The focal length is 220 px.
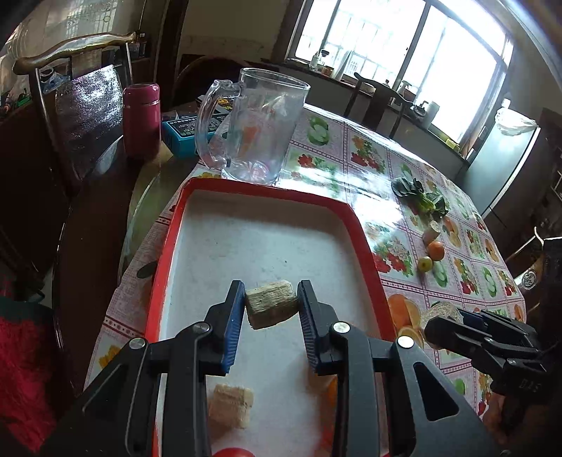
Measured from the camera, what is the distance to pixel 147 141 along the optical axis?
0.296 metres

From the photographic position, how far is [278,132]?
0.232 m

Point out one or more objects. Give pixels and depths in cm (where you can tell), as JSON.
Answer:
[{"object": "blue box", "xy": [189, 131], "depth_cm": 28.8}, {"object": "chair", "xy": [84, 105]}, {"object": "clear glass pitcher", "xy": [252, 126]}, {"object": "maroon flask", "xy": [142, 120], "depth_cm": 26.6}, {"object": "red-rimmed tray", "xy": [363, 243], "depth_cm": 23.5}]

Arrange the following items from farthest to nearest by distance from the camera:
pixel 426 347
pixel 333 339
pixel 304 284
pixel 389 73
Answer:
1. pixel 389 73
2. pixel 426 347
3. pixel 304 284
4. pixel 333 339

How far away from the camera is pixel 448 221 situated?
39.6cm

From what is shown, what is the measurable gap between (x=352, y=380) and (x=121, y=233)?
10.66 inches

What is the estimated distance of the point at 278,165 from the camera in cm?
27.7

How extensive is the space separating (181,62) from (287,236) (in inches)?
71.97

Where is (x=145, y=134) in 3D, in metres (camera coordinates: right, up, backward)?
(-0.202, 0.156, -0.286)

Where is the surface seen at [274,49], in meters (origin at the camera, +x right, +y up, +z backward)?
(0.033, 1.291, -1.147)

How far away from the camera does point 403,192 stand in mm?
392

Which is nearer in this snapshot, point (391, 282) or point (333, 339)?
point (333, 339)

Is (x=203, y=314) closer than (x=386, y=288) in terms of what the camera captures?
Yes

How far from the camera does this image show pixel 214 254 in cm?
20.3

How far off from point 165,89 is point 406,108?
5.993 ft

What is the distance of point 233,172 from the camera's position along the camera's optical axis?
257mm

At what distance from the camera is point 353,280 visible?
8.89 inches

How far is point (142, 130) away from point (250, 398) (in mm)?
372
